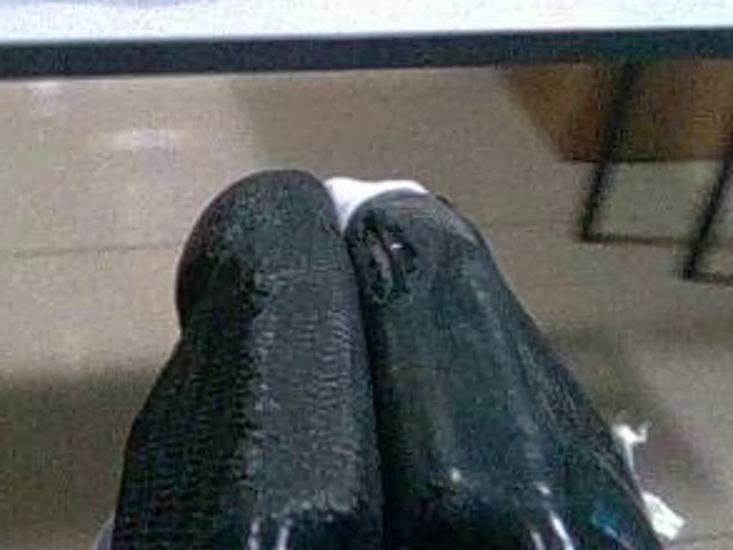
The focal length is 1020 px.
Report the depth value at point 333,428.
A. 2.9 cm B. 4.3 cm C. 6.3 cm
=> C.
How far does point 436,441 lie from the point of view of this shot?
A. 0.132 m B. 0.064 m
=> B.
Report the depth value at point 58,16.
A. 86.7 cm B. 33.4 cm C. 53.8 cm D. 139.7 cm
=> B.
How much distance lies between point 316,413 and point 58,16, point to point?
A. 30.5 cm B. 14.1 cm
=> A.
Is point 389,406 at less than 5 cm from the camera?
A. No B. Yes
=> A.
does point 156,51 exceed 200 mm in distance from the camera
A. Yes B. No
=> A.
